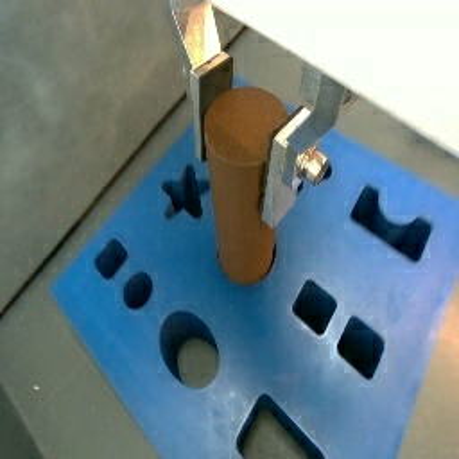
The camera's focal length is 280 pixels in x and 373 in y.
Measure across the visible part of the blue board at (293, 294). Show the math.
Real size ≈ 28.0 cm
Opposite edges: (54, 294), (449, 294)
Size in pixels = 449 − 54 = 395 px
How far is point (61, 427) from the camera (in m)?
0.222
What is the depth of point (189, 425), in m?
0.168
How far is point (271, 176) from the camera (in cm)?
12.9
